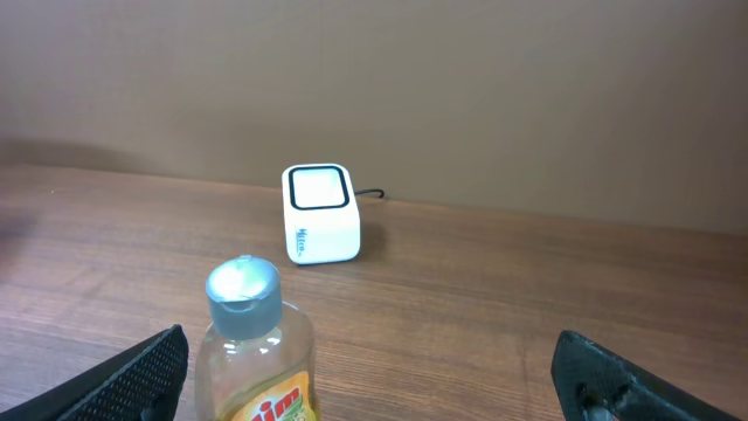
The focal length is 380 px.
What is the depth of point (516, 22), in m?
0.509
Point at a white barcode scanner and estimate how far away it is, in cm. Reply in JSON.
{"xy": [320, 209], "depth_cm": 46.4}
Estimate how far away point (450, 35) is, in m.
0.533
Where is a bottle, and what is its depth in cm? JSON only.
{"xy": [255, 356], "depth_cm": 16.9}
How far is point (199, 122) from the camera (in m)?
0.671
